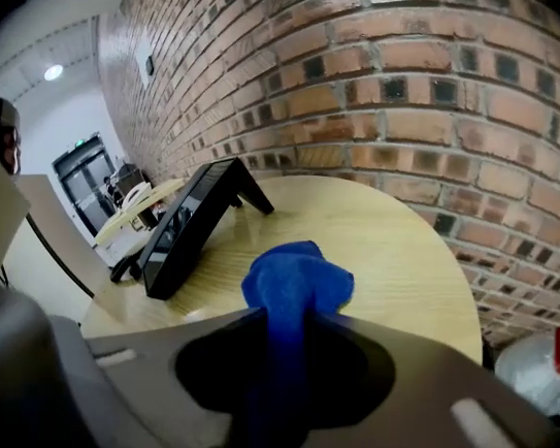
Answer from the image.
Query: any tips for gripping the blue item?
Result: It's soft and floppy, so pinch a bunched fold firmly and lift it straight up.
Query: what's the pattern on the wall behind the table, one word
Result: brick
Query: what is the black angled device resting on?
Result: It's resting on the pale wooden tabletop.
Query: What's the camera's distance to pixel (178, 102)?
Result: Approximately 20.9 in.
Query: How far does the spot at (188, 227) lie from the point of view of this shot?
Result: Approximately 6.4 in.
